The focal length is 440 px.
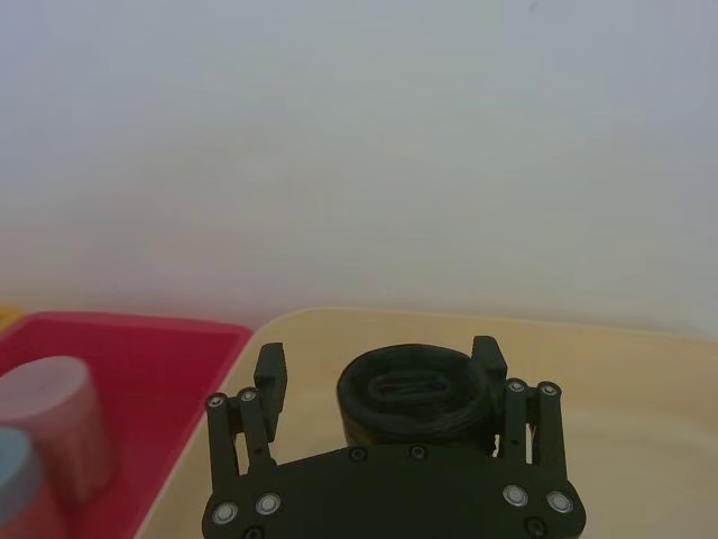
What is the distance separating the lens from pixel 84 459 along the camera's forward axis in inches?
10.05

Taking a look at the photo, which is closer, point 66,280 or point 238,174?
point 238,174

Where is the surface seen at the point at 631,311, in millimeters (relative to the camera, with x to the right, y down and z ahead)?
(189, 30, 306)

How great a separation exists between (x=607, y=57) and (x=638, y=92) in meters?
0.028

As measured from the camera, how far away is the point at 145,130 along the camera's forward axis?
29.8 centimetres

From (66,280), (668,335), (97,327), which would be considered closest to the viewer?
(668,335)

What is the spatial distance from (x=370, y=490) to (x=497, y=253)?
229 millimetres

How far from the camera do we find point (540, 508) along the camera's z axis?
0.323ft

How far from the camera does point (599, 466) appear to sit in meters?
0.286

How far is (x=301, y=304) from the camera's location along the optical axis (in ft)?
1.137

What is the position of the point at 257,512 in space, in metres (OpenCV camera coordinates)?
(-0.025, 0.058, 0.104)

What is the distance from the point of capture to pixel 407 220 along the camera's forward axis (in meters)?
0.306

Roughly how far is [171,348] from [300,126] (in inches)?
7.11

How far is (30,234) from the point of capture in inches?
13.53

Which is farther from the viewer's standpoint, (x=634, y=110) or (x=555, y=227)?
(x=555, y=227)

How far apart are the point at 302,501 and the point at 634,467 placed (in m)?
0.275

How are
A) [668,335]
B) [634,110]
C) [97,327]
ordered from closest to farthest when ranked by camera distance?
[634,110], [668,335], [97,327]

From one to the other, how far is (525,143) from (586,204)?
0.057 m

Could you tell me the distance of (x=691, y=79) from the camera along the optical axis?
0.799 ft

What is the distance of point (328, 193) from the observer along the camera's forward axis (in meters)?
0.305

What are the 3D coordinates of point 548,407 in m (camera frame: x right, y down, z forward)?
(0.060, 0.044, 0.141)

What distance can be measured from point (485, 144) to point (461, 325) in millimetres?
121

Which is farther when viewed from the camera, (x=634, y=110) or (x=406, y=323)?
(x=406, y=323)
